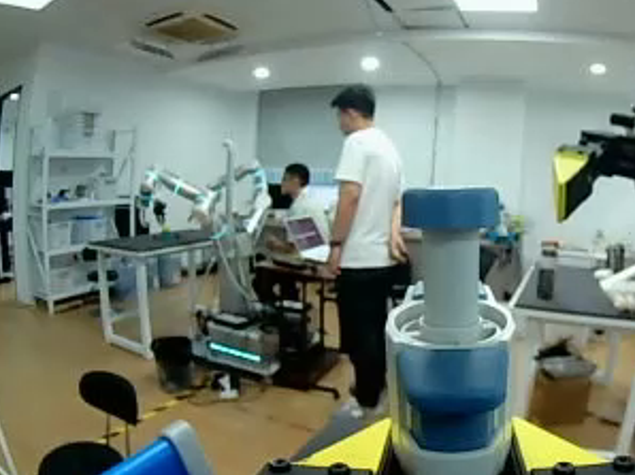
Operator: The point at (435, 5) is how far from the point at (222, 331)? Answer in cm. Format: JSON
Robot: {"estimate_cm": 279.5}
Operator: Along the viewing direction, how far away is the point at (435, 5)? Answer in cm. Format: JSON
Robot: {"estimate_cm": 310.5}
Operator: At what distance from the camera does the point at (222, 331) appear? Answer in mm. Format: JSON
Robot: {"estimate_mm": 2742}
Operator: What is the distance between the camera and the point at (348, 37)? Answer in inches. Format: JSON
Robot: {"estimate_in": 153.3}
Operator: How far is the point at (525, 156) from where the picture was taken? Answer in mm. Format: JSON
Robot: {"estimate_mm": 4754}
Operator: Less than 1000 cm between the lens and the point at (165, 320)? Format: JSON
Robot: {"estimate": true}
